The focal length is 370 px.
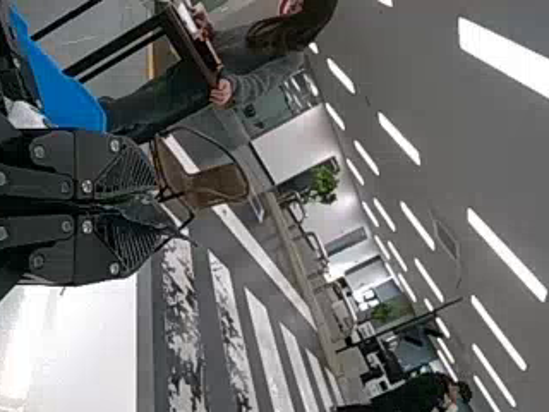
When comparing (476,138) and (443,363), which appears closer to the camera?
(476,138)

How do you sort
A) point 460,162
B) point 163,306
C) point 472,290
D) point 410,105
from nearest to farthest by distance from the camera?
point 163,306, point 460,162, point 410,105, point 472,290

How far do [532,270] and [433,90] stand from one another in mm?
2185

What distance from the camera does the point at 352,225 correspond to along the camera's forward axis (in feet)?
29.53

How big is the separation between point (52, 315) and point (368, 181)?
826.7cm

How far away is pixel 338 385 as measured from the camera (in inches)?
243.78

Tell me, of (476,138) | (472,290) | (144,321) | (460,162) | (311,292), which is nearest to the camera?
(144,321)

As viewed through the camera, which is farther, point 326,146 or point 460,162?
point 326,146

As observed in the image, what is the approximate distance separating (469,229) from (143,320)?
4.53 m

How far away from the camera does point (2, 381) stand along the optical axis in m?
0.34

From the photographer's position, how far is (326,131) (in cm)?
884.1

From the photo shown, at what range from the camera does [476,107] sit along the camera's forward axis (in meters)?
3.40

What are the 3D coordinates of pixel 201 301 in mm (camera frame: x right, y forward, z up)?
(-536, 2747, -701)

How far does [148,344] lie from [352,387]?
19.090ft

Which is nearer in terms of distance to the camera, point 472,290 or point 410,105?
point 410,105

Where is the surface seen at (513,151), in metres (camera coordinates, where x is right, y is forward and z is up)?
(2.047, 3.149, 0.463)

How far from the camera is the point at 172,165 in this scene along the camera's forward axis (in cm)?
220.1

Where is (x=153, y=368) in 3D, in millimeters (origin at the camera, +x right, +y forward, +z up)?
(-598, 1843, -804)

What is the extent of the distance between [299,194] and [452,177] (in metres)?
4.38

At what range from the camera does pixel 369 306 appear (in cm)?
877.0

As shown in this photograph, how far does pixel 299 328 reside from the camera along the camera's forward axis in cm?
543.4

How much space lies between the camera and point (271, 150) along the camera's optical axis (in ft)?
29.32

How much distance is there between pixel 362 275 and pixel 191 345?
7041 millimetres
